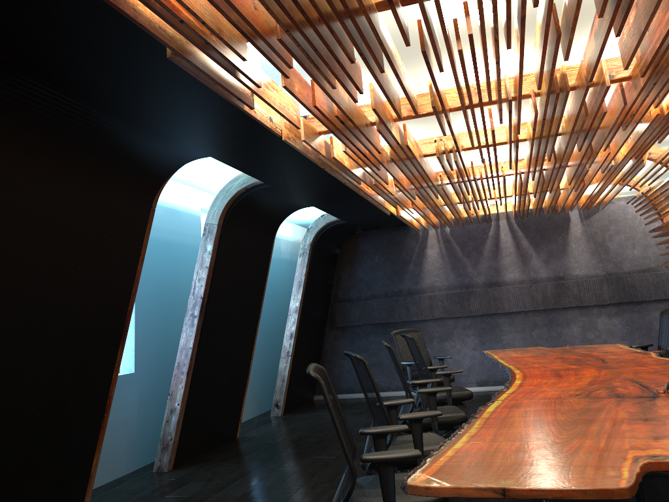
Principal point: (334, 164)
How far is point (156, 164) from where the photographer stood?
521 centimetres

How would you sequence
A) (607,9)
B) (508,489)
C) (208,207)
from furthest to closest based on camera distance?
(208,207) → (607,9) → (508,489)

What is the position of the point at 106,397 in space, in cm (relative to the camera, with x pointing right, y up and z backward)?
(-204, -208, -514)

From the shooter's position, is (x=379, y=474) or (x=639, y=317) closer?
(x=379, y=474)

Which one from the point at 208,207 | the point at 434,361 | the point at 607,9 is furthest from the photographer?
the point at 434,361

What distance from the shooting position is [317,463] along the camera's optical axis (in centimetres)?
605

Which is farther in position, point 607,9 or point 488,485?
point 607,9

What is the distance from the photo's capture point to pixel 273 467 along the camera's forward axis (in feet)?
19.8

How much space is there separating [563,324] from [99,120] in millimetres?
8637

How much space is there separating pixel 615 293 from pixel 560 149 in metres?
4.90

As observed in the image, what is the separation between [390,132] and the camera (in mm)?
4779

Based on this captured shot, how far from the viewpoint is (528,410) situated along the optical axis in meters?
3.50

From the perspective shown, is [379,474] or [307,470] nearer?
[379,474]

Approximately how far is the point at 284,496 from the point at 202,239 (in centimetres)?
290

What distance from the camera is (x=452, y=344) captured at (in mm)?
10387

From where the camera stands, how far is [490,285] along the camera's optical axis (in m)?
10.4

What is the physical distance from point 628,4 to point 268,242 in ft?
19.7

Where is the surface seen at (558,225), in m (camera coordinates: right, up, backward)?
(4.04, -1.09, -10.32)

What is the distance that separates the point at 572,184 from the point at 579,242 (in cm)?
285

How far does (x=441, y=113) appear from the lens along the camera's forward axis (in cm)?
486

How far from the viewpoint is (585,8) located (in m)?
4.34

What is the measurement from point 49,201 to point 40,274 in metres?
0.55

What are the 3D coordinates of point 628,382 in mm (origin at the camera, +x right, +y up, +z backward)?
(2174, -1611, -4242)
